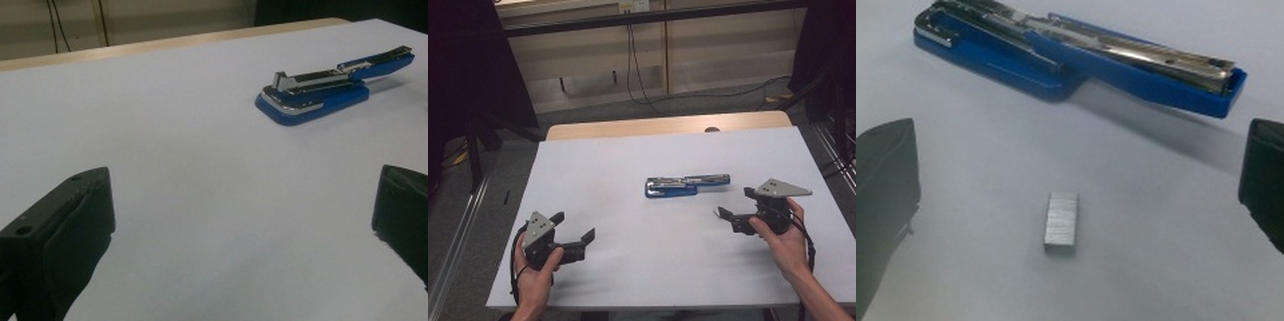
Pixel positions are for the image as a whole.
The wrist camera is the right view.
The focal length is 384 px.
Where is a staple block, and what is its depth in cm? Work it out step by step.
Position in the image: (1063, 221)
Edge pixels: (1059, 251), (1063, 193)
Size in the image = sqrt((1063 - 1059)^2 + (251 - 193)^2) = 58 px
Actual size ≈ 2.4 cm
Distance from the camera = focal length * actual size / size in the image = 384 * 2.4 / 58 = 15.9 cm
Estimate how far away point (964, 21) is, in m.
0.247
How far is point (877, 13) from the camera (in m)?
0.314
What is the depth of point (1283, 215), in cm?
7.9
